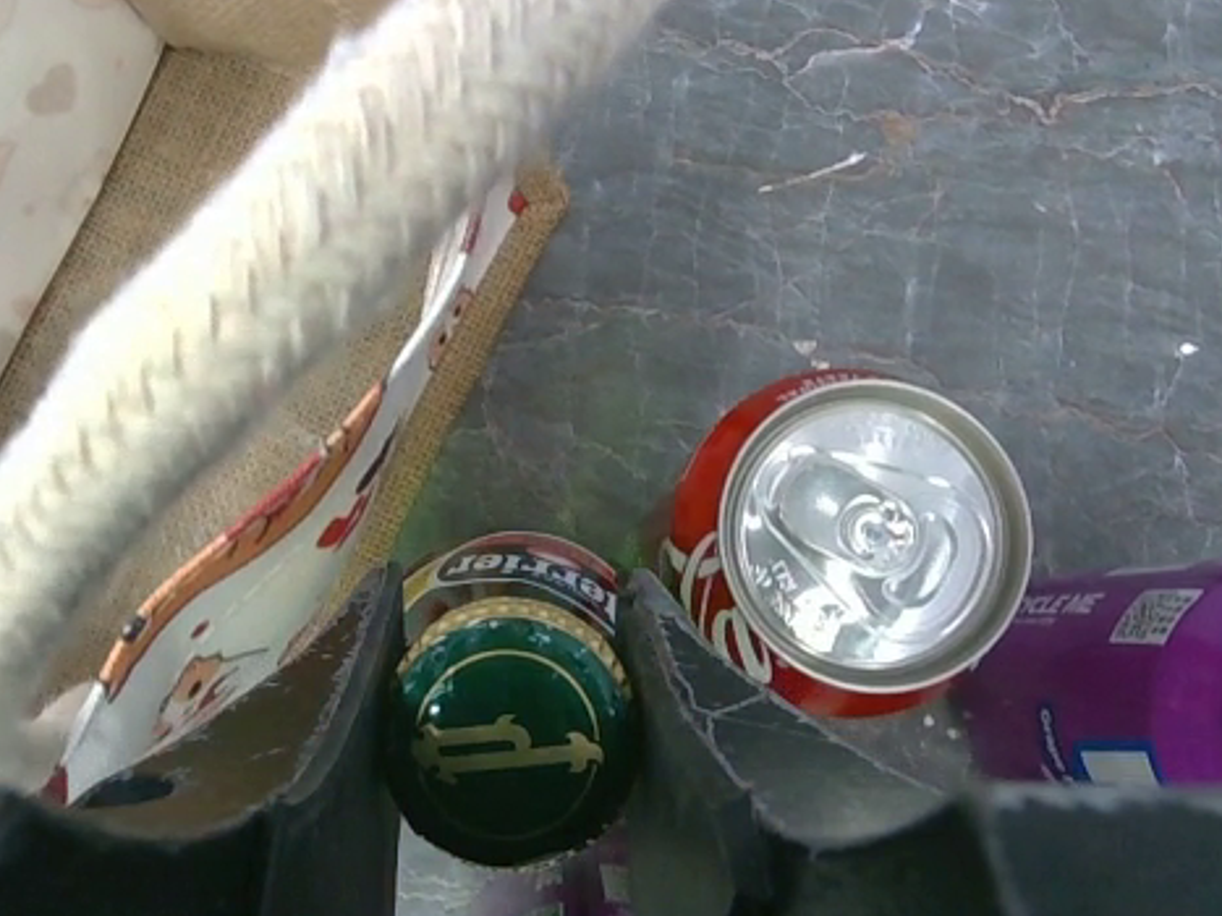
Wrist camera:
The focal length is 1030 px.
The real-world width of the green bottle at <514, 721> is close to 2.3 centimetres.
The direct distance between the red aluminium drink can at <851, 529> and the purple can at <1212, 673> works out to 6.9 centimetres.
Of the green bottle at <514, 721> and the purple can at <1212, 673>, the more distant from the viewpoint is the purple can.
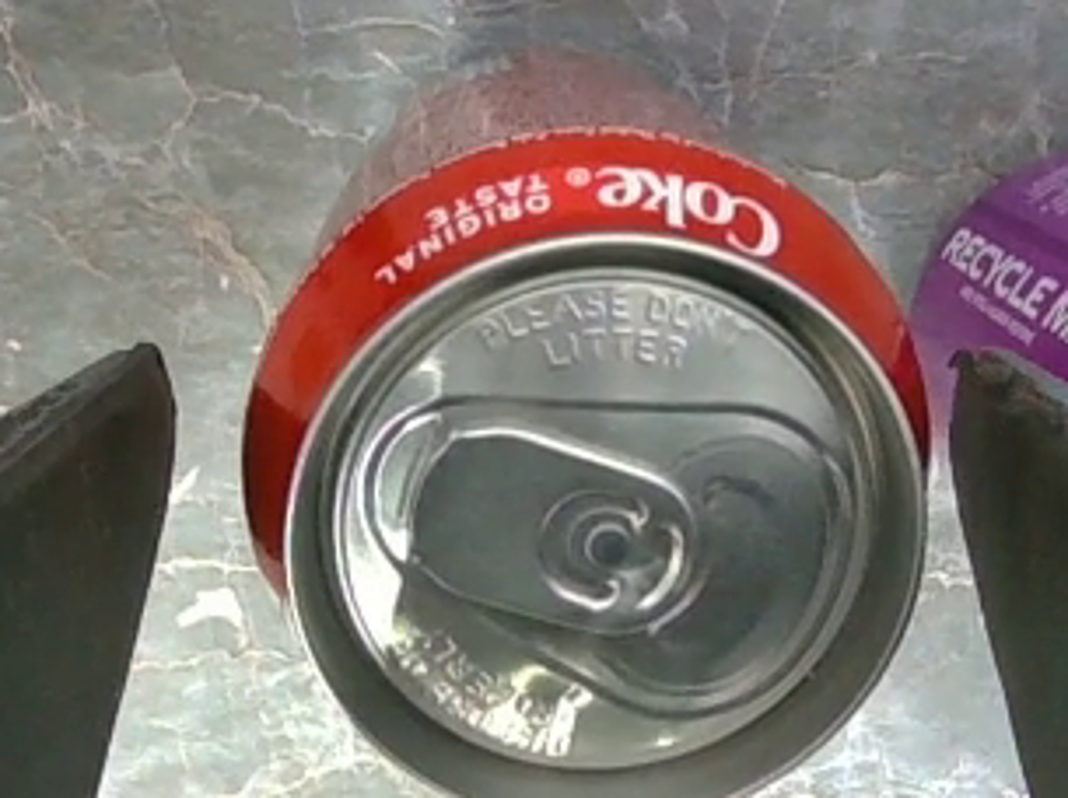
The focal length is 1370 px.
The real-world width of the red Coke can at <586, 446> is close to 6.1 centimetres.
